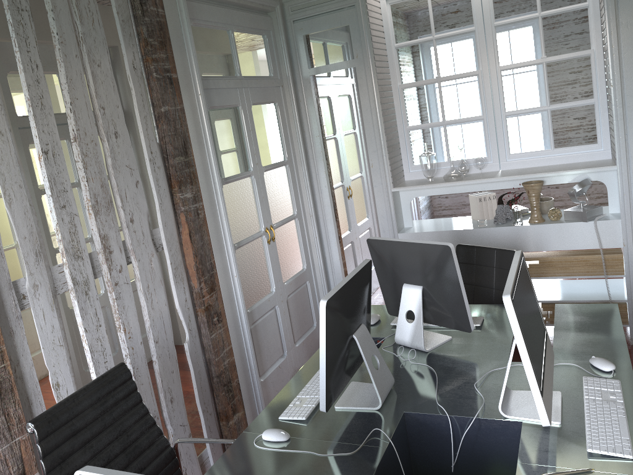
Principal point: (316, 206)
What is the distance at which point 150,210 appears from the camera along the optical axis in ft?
15.7

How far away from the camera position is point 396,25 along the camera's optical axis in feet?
13.7

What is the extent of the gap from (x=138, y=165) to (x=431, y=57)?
2599 mm

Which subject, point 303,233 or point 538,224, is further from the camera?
point 303,233

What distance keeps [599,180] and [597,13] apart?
1099 mm

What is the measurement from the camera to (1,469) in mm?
1906

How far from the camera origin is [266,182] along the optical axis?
3.81 m

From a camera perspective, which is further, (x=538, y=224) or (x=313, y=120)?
(x=313, y=120)

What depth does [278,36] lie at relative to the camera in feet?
13.3

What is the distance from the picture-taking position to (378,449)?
5.79 feet

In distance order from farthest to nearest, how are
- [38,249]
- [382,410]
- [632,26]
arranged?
[632,26], [38,249], [382,410]

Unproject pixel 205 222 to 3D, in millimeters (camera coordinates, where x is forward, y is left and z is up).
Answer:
(3058, 620, -90)

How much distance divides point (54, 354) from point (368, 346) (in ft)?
4.09

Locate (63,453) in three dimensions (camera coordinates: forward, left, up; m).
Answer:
(1.78, 0.82, -0.80)

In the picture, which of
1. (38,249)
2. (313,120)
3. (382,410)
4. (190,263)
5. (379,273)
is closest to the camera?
(382,410)

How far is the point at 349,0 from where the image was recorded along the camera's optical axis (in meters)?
3.90

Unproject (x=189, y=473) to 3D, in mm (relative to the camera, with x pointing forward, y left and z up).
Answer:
(2835, 658, -1380)

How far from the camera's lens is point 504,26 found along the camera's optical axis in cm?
387

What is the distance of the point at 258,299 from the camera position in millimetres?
3595

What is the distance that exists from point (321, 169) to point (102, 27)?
2098 millimetres

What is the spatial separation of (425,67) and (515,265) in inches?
104

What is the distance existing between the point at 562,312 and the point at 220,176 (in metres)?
2.02

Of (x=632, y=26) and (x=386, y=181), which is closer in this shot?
(x=632, y=26)
